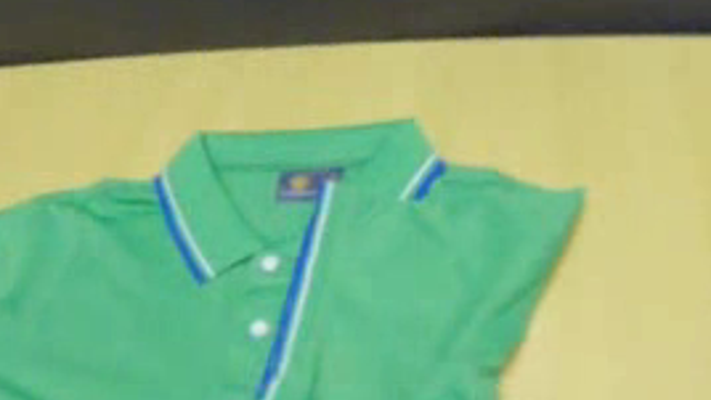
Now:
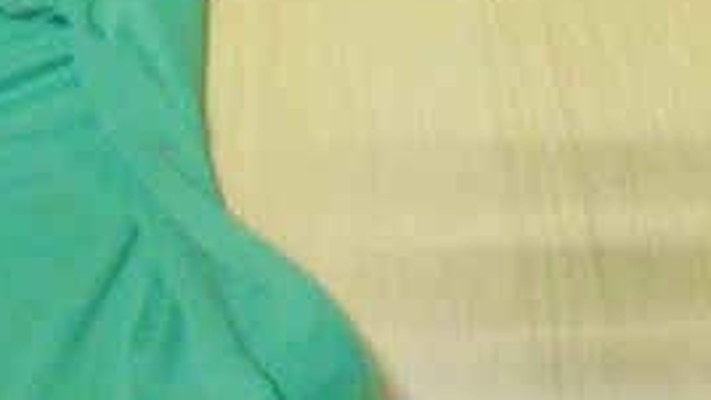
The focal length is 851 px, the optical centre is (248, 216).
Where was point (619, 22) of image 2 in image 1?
out of view
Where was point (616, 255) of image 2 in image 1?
out of view
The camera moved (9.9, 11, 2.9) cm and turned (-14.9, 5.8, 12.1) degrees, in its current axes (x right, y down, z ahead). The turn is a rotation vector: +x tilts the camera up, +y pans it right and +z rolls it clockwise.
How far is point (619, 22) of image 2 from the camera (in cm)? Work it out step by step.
Match in image 1: out of view, so can't triangulate
Estimated depth ≈ 28.1 cm
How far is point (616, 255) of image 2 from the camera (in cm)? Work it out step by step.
Match in image 1: out of view, so can't triangulate
Estimated depth ≈ 24.6 cm
